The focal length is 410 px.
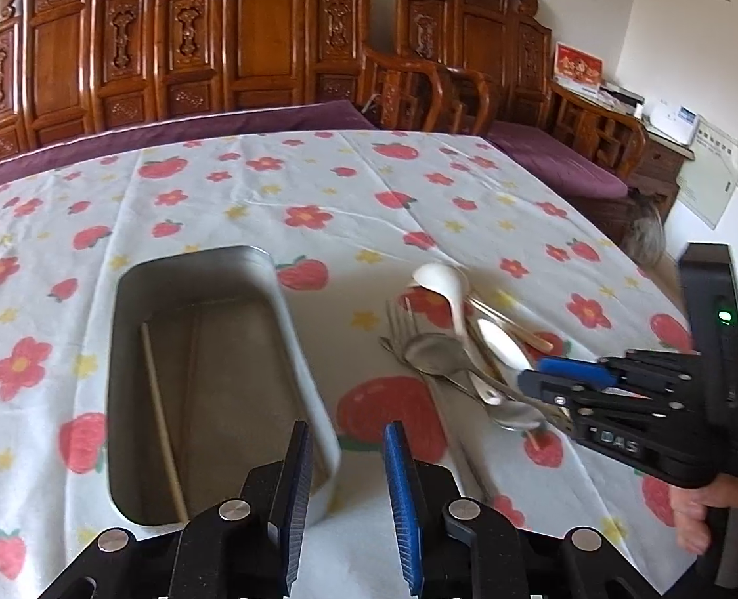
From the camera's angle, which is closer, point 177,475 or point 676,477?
point 676,477

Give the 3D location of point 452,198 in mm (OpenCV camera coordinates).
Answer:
(116, -142, 546)

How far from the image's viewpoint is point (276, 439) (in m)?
0.245

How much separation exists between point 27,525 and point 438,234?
48.2cm

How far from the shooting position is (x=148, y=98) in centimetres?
103.4

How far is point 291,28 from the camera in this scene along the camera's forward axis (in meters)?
1.082

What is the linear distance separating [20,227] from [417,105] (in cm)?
87.9

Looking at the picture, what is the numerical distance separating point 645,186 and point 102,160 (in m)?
1.797

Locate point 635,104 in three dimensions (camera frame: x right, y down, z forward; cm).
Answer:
(126.2, -94.7, 143.8)

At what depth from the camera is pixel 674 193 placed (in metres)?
1.418

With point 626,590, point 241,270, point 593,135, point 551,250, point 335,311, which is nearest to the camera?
point 626,590

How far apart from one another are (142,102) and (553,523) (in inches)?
55.62

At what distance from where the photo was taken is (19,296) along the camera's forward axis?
0.998 feet

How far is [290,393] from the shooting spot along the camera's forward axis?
27.4 cm

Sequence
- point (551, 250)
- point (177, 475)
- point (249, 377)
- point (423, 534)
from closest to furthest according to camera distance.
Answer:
point (423, 534) → point (177, 475) → point (249, 377) → point (551, 250)

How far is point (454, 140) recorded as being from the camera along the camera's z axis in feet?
2.491

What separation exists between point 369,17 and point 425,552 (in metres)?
1.491

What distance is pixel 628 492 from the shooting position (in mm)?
237

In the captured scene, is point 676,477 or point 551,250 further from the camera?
point 551,250

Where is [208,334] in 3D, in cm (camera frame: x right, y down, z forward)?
(-12.7, 2.7, 30.2)

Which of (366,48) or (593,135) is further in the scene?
(593,135)

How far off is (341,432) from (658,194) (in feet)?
5.996

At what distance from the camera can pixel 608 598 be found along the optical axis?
4.8cm
